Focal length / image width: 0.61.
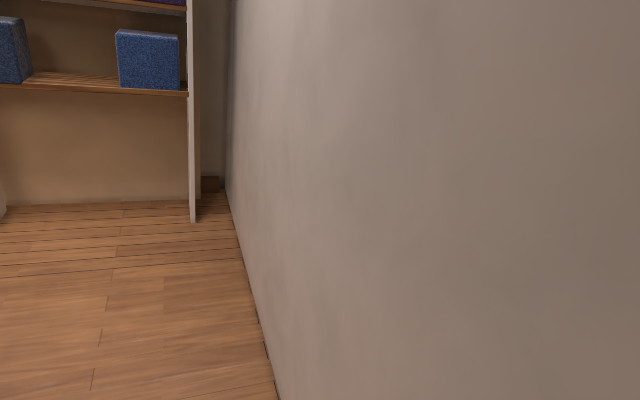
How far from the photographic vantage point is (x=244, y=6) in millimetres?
2065

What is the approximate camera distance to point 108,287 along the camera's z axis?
203.3 centimetres

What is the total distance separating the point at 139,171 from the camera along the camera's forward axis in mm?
2736

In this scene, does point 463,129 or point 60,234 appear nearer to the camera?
point 463,129

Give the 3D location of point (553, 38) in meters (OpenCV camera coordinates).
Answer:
(0.239, -0.165, 0.404)

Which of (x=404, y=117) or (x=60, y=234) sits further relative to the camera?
(x=60, y=234)

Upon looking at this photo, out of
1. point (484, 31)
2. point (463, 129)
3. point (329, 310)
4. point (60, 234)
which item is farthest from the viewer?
point (60, 234)

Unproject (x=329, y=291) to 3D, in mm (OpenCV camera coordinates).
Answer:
(25, 240, 1037)

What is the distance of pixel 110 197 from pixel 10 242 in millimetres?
646

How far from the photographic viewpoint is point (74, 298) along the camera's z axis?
6.353 ft

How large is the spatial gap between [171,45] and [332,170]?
160.4 cm

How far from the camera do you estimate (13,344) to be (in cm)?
166.5

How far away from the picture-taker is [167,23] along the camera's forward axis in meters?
2.372

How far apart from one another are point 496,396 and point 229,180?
2.593 meters

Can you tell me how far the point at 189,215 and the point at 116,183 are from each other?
1.782 feet

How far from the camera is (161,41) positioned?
6.906ft

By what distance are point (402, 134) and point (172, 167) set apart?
2.431 meters

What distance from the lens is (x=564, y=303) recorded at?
1.322 feet

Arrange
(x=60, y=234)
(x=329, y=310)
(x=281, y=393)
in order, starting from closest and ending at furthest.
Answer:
(x=329, y=310) < (x=281, y=393) < (x=60, y=234)

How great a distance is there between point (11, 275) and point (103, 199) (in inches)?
32.71

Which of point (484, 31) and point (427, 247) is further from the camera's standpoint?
point (427, 247)

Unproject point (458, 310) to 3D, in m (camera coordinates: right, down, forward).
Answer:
(0.195, 0.156, 0.557)

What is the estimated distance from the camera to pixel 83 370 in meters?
1.602
